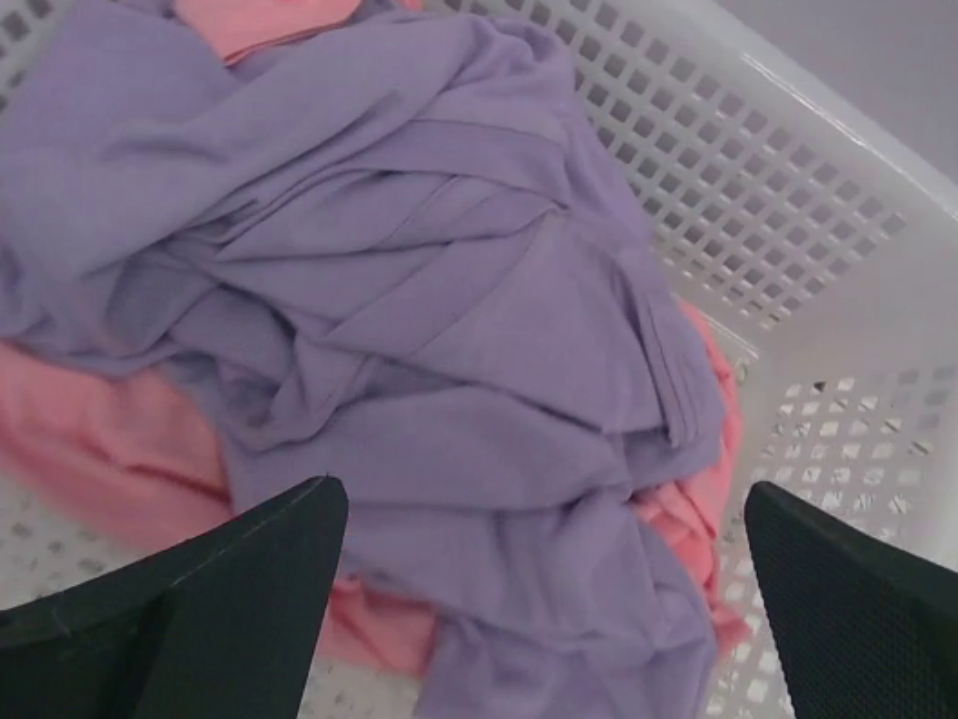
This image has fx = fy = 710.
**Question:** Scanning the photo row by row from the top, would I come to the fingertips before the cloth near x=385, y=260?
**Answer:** No.

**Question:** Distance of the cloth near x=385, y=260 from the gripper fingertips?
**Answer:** 11.1cm.

